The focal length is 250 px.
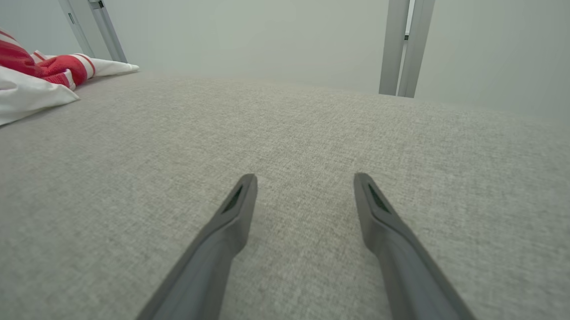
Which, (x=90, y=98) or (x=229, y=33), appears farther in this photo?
(x=229, y=33)

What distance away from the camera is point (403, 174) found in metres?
0.126

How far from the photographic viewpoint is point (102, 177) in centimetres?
14.8

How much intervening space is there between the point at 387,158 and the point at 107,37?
1155 mm

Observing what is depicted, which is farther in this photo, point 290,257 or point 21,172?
point 21,172

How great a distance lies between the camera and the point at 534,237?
0.090 m

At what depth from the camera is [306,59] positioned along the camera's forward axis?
1.947 ft

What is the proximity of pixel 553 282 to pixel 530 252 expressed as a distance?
1.2cm

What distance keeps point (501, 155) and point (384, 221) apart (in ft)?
0.361

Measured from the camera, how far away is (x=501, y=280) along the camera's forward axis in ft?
0.258

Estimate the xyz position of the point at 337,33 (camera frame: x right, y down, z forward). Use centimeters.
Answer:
(11.4, -27.2, 52.4)

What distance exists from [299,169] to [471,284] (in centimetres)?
8.8

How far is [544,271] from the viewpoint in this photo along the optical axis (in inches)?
3.11

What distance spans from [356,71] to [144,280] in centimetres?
55.8

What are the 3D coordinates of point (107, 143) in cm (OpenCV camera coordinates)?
(-13.0, -1.2, 18.3)

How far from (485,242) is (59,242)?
182mm

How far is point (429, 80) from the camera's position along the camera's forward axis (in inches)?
18.66

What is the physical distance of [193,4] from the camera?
2.215ft

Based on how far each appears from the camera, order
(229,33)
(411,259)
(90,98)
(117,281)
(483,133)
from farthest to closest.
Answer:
(229,33) → (90,98) → (483,133) → (117,281) → (411,259)

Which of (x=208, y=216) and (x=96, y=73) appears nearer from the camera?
(x=208, y=216)

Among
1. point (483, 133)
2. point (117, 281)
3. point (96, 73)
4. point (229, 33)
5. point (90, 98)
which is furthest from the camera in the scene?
point (229, 33)

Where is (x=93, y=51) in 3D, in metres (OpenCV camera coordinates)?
(-0.701, -0.398, 0.907)

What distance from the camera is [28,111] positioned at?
25.4cm
